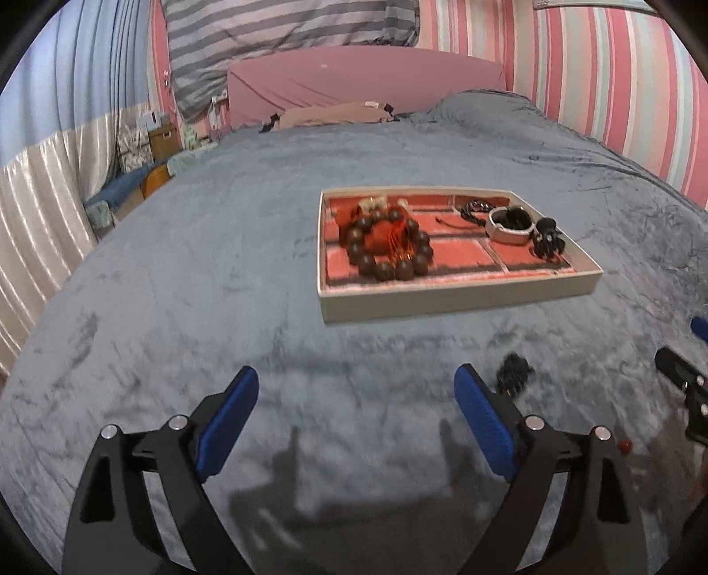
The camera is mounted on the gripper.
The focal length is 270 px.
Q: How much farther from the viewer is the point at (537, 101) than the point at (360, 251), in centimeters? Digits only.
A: 87.1
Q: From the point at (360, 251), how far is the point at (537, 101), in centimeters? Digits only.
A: 189.7
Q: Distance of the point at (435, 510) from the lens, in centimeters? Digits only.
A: 11.5
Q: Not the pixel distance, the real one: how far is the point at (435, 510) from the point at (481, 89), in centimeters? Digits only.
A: 205.9
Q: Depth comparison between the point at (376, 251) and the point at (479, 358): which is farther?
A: point at (376, 251)
